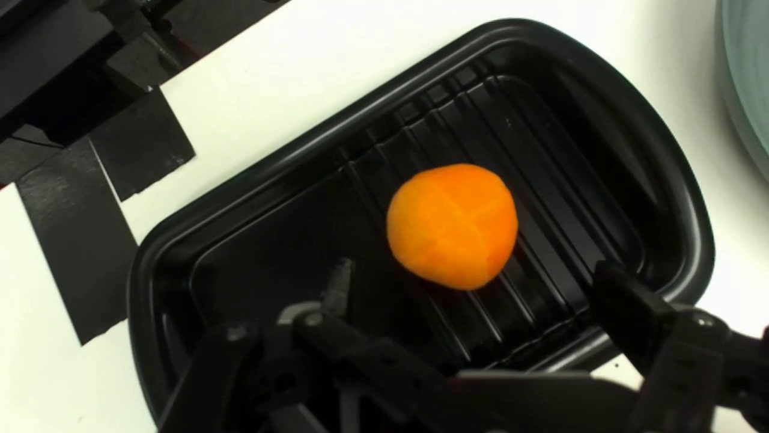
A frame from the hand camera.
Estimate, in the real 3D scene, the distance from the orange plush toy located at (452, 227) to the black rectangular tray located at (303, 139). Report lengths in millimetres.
Approximately 83 mm

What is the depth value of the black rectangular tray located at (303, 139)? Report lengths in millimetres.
Approximately 207 mm

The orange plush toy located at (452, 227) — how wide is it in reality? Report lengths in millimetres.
Approximately 56 mm

